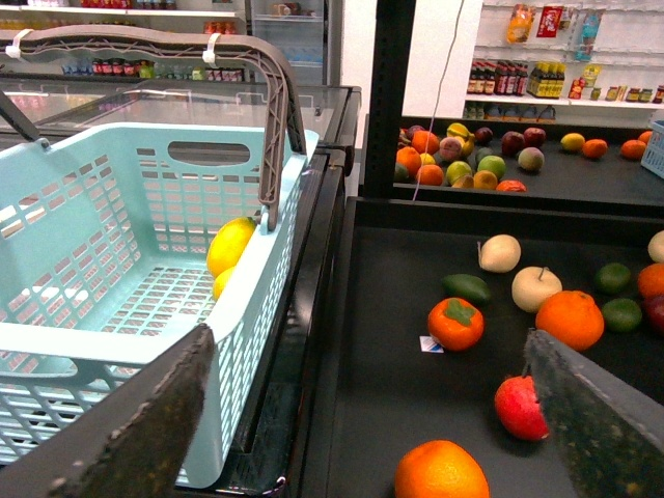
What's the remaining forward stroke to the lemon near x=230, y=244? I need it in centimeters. The lemon near x=230, y=244: 35.9cm.
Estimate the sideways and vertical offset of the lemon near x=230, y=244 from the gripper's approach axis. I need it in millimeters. You'd move 129mm to the left and 169mm down.
